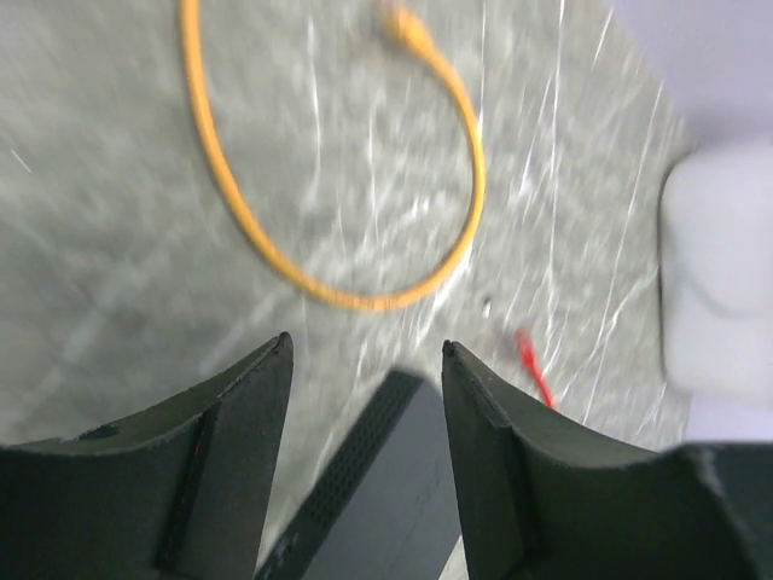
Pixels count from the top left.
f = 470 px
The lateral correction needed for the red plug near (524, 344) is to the right.
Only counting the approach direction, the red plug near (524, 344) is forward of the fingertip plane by 5 in.
